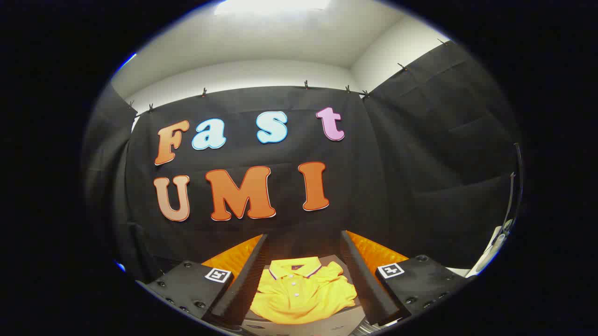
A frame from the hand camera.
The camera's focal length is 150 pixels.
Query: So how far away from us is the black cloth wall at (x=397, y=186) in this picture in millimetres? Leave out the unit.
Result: 920
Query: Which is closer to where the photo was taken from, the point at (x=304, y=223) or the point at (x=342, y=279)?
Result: point at (x=342, y=279)
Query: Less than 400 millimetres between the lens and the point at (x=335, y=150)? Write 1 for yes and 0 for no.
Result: 0
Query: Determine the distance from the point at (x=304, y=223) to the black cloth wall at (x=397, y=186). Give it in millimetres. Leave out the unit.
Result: 688
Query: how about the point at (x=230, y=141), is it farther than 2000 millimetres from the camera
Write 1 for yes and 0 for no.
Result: 0
